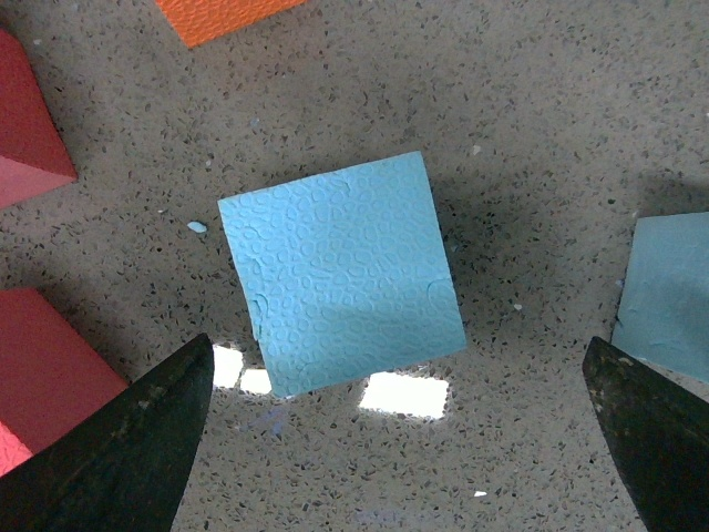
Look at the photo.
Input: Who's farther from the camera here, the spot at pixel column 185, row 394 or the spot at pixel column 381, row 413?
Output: spot at pixel column 381, row 413
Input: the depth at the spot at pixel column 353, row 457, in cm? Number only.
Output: 18.1
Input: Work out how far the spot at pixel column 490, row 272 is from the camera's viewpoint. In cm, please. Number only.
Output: 18.5
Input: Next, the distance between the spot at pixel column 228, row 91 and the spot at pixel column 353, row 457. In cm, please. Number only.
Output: 15.8
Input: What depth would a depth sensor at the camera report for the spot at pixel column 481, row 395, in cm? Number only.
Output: 18.5
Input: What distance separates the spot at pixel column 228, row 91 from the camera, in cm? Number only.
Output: 17.8
